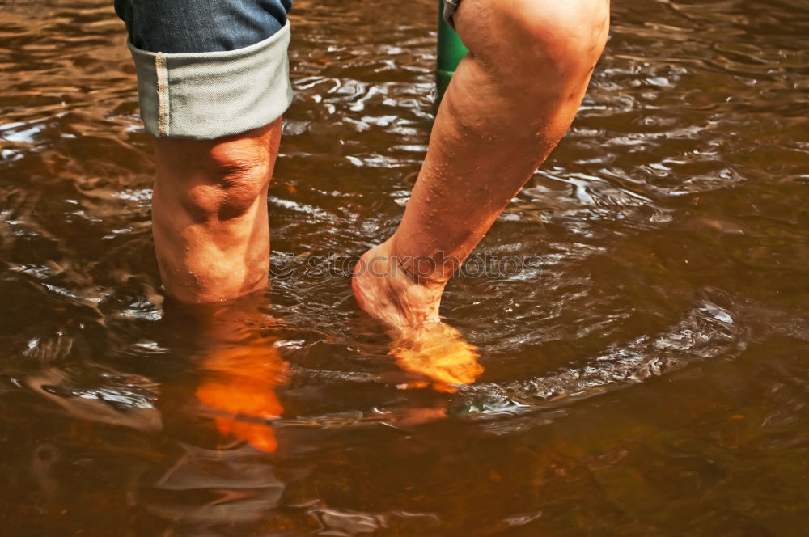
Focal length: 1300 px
Q: Is distance camera to point (562, 99) smaller than 0.62 metres? Answer yes or no.
A: No.
Q: What's the depth to the rolled-up denim cuff located at (213, 88)?
A: 1.43 metres.
Q: how far away is point (700, 314) from the camera in this shot
A: 1.56 metres.
Q: Compute the depth of point (180, 226) in camera coordinates.
A: 1.52 metres.
Q: How far is the rolled-up denim cuff located at (213, 88) to point (752, 365)?
A: 0.67 metres.
Q: From point (180, 226), how far is point (700, 314)?
A: 0.63 metres.
